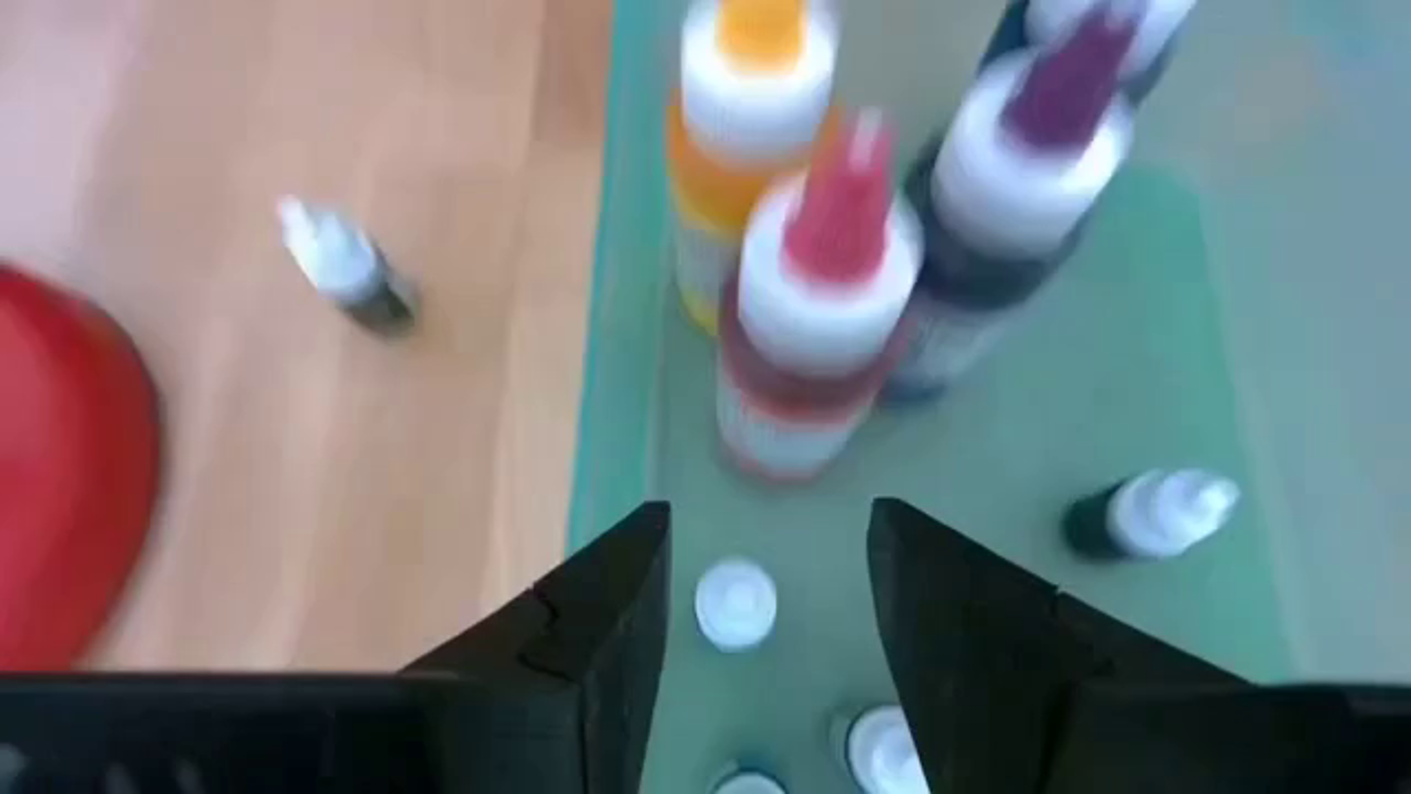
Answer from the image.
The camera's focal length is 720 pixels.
[request] How far does the white cap located at (x=737, y=603) lie from the point of view of this shot, in centimetres? Return JSON.
[reply] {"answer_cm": 14.5}
[request] Is the tiny white-capped bottle located at (x=340, y=261) small enough across to fit a 3.8 cm opening? Return JSON.
[reply] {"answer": true}
[request] Give me the width of the white cap located at (x=737, y=603), please. Give it in centimetres. Return JSON.
[reply] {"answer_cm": 1.7}
[request] Which is farther from the spot the photo was taken from, the tiny white-capped bottle located at (x=340, y=261) or the orange-capped bottle located at (x=752, y=106)? Return JSON.
[reply] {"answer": "tiny white-capped bottle"}
